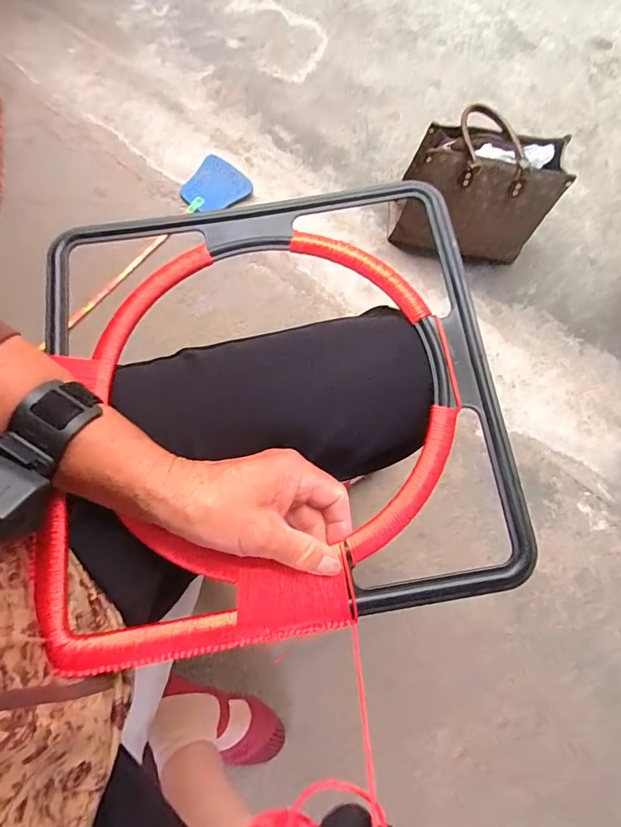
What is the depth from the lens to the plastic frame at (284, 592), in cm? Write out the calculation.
Edges: (34, 560), (521, 480)
True size across the line of sight: about 36.3 cm
Size in the image = sqrt((521 - 34)^2 + (560 - 480)^2) = 494 px
Focal length: about 430 px
Distance = focal length * true size / size in the image = 430 * 36.3 / 494 = 31.6 cm
